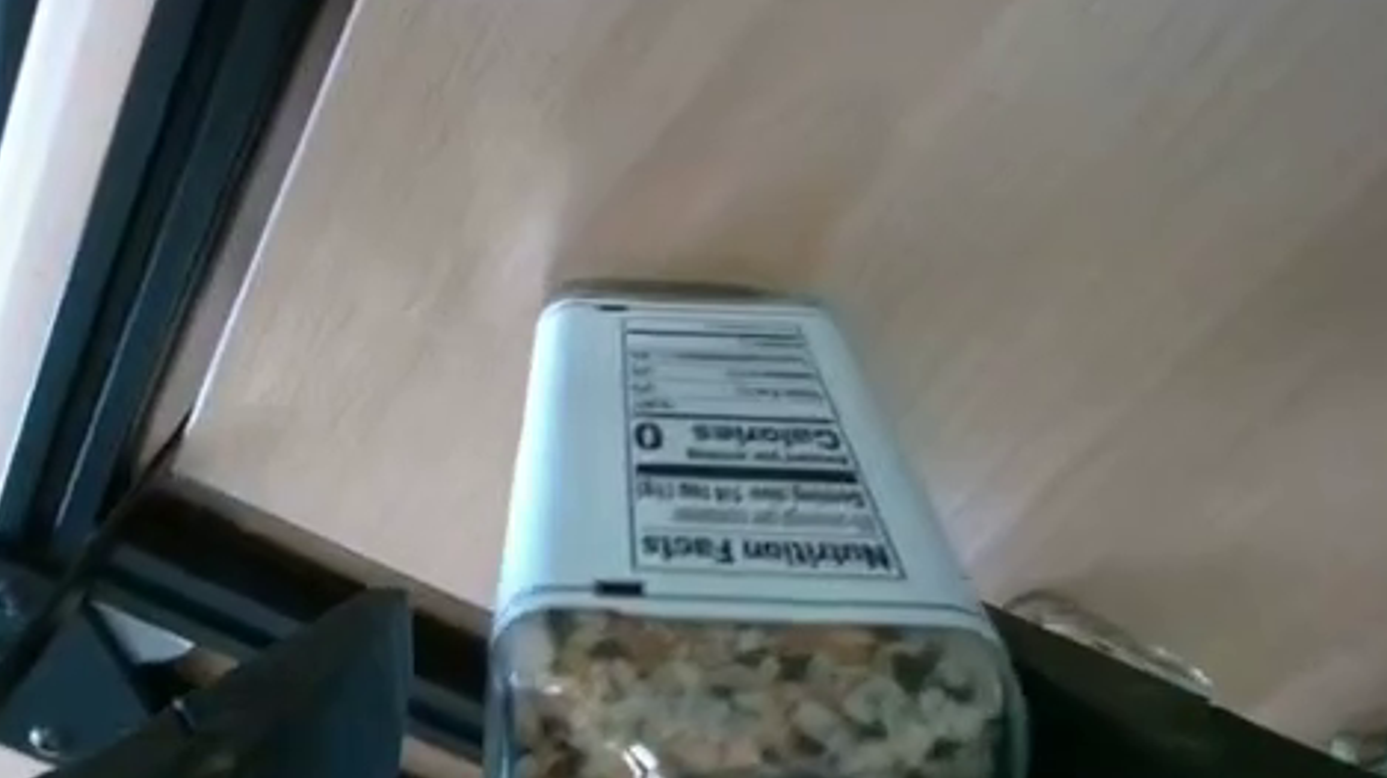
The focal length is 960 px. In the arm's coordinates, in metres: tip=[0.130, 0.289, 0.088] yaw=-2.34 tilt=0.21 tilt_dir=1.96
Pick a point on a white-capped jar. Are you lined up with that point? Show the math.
White-capped jar: at (749, 664)
Where the gripper would land: (654, 421)
Offset right in the picture ~ 0.007 m
Offset up in the picture ~ 0.020 m (measured parallel to the ground, though from here the point appears below the landing spot)
Picture right, in the arm's axes = (cos(yaw), sin(yaw)) = (cos(-2.34), sin(-2.34)) = (-0.696, -0.718)
Picture up, in the arm's axes = (-sin(yaw), cos(yaw)) = (0.718, -0.696)
Move = offset right * picture right + offset up * picture up = 0.007 * (-0.696, -0.718) + 0.020 * (0.718, -0.696) = (0.009, -0.019) m
New position = tip + move = (0.130, 0.289) + (0.009, -0.019) = (0.139, 0.270) m
Length of the move = sqrt(0.009**2 + (-0.019)**2) = 0.021 m
Lined up (within 0.02 m)? 0.021 >= 0.02, so no
